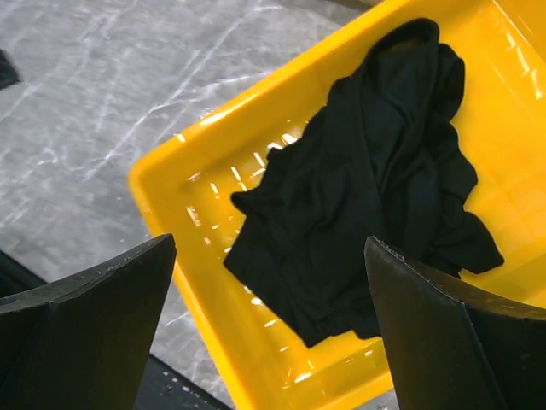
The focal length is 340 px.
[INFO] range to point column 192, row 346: 32 cm
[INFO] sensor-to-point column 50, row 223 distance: 36 cm
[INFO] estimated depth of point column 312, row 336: 29 cm
